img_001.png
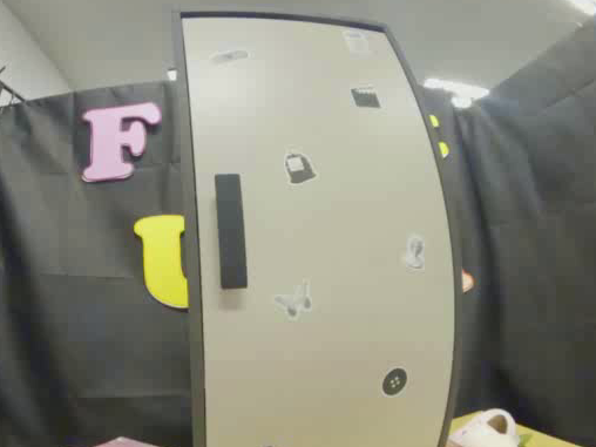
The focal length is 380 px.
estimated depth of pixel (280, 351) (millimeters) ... 463
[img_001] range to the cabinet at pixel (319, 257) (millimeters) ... 502
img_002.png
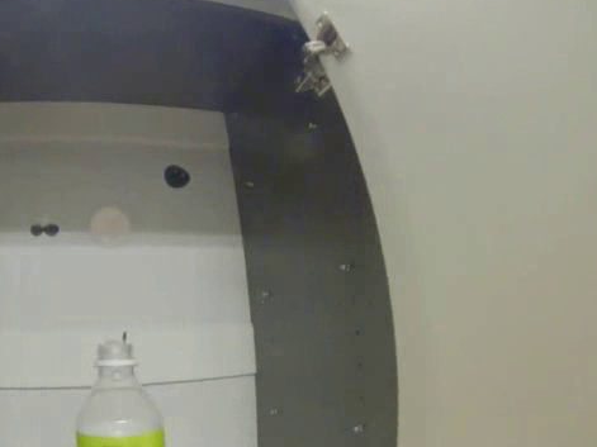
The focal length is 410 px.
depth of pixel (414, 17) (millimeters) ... 282
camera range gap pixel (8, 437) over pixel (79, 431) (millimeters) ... 107
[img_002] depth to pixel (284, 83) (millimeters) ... 480
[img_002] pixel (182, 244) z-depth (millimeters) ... 536
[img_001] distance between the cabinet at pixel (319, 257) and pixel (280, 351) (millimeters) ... 148
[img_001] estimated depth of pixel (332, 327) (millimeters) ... 489
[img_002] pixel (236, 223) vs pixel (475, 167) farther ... pixel (236, 223)
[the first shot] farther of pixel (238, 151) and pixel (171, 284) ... pixel (171, 284)
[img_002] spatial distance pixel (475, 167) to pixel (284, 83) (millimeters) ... 302
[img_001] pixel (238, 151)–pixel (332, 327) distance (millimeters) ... 296
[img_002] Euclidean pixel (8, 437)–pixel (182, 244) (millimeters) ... 369
